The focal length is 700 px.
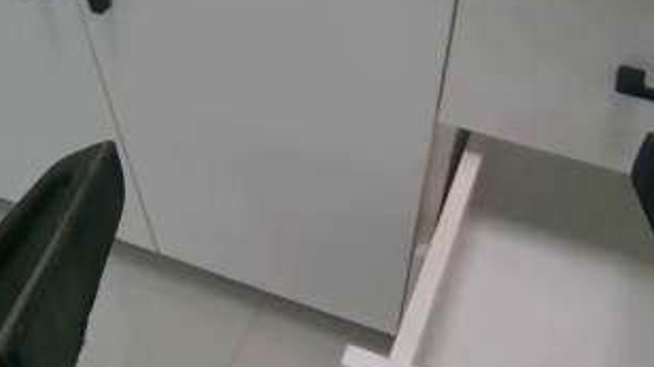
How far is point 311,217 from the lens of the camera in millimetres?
807

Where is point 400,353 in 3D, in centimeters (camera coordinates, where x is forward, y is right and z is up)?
(51.8, 5.2, -12.4)

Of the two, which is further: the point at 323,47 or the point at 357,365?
the point at 323,47

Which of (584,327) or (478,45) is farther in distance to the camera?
(584,327)

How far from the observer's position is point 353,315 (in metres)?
0.934

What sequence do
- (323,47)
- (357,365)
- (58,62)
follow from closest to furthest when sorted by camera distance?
(357,365) < (323,47) < (58,62)

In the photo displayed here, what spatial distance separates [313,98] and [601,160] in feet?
0.855

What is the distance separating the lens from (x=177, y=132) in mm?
778

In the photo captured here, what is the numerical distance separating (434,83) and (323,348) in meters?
0.538

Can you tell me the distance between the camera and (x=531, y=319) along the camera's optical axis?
2.267ft

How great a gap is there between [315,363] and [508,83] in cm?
57.4

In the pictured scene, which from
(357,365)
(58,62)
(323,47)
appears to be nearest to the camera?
(357,365)

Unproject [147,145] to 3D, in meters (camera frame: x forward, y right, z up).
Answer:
(0.819, -0.209, 0.045)

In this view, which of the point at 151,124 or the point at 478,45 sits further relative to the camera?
the point at 151,124

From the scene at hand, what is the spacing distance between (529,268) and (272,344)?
17.25 inches

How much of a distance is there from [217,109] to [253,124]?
4.0 cm

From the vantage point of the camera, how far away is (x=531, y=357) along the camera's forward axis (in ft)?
2.183

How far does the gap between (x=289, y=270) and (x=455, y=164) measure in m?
0.307

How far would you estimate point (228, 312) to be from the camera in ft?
3.455

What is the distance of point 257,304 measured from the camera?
1.060 metres

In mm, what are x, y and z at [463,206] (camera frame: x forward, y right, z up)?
(616, 117, -20)

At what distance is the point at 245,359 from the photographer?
100.9 centimetres

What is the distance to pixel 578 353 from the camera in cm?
66.9
